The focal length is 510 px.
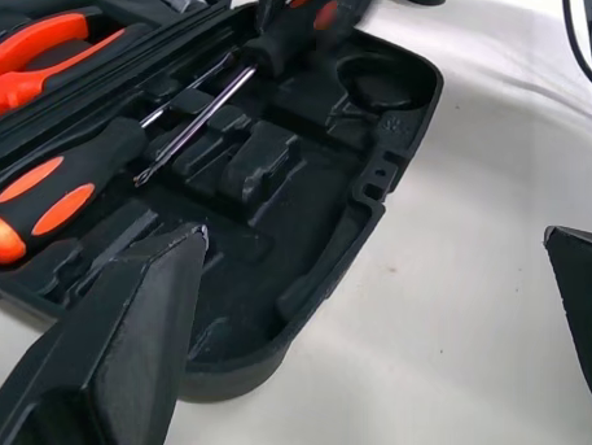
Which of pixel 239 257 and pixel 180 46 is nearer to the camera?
pixel 239 257

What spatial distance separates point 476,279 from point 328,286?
0.08 m

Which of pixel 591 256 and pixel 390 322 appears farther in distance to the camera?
pixel 390 322

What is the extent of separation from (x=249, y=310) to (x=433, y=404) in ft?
0.24

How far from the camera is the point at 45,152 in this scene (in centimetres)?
20.7

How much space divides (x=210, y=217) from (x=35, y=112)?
0.268 feet

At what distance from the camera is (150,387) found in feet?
0.25

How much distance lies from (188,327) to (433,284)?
0.467 ft

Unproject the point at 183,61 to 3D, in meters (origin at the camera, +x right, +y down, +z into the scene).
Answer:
(-0.057, -0.082, 0.265)

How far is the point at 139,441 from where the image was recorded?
0.234 ft

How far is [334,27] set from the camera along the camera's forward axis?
0.954 feet

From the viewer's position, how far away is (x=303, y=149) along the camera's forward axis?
252 mm

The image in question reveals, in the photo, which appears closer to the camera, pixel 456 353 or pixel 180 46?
pixel 456 353

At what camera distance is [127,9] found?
0.29 metres

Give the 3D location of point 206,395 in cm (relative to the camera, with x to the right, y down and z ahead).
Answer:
(-2.8, 5.5, 16.4)

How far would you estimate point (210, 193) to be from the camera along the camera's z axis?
21.3 centimetres

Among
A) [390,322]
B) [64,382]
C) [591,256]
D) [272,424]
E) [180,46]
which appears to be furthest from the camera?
[180,46]

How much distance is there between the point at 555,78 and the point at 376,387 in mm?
298

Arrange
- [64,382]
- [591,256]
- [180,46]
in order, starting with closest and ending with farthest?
[64,382], [591,256], [180,46]

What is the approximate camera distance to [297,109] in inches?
10.15

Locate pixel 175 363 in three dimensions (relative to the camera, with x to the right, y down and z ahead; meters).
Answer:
(-0.020, 0.024, 0.087)

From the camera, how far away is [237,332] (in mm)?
174

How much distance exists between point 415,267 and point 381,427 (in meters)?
0.07
